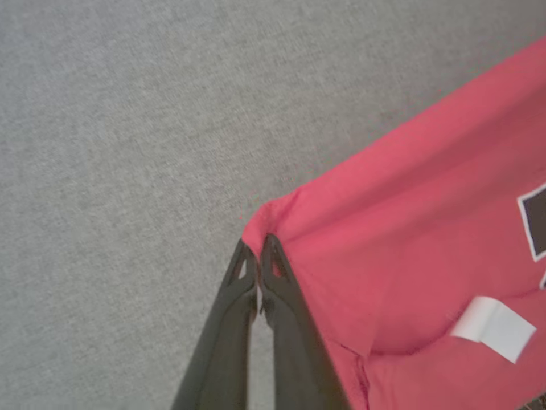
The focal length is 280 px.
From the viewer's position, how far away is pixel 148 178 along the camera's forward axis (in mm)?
141

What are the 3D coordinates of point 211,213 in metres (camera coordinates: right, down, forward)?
(-0.032, 0.004, 0.144)

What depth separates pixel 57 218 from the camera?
0.443ft

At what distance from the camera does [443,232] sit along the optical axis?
16.0 cm

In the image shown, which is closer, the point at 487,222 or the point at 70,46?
the point at 70,46

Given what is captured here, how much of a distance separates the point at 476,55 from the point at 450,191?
85mm

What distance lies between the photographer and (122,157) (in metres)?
0.14

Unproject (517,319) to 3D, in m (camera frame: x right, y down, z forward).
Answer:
(0.143, 0.067, 0.161)

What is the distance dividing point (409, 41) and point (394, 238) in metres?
0.11

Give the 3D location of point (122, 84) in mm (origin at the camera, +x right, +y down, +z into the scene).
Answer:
(-79, -63, 143)

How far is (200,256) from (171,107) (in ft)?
0.26

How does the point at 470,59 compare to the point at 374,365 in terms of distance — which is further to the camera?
the point at 470,59

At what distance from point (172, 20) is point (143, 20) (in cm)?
1.6

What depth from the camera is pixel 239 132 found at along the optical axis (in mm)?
147

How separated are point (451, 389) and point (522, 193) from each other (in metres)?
0.12

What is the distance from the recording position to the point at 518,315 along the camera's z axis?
16.2 centimetres

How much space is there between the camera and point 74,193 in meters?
0.14

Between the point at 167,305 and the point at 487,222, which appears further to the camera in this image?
the point at 487,222

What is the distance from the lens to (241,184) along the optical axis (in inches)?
5.74

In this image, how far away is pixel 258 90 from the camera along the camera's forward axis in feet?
0.49

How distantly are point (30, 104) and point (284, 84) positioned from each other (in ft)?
0.44
